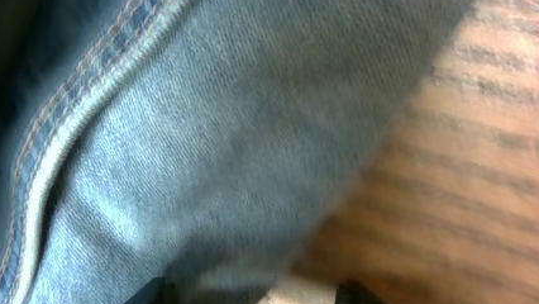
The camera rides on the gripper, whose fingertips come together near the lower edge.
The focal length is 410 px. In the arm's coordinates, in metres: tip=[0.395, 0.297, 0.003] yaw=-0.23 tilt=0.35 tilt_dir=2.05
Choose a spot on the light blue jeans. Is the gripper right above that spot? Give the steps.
Light blue jeans: at (223, 65)
Where the gripper would land: (262, 283)
Offset right in the picture: about -0.010 m
Offset up in the picture: about 0.054 m
Picture right, in the arm's axes = (cos(yaw), sin(yaw)) = (cos(-0.23), sin(-0.23)) = (0.974, -0.228)
Picture up, in the arm's axes = (-sin(yaw), cos(yaw)) = (0.228, 0.974)
Move = offset right * picture right + offset up * picture up = -0.010 * (0.974, -0.228) + 0.054 * (0.228, 0.974) = (0.003, 0.055) m
New position = tip + move = (0.395, 0.297) + (0.003, 0.055) = (0.398, 0.352) m
Length of the move = sqrt(0.003^2 + 0.055^2) = 0.055 m
Lined up (within 0.02 m)? 0.055 >= 0.02, so no
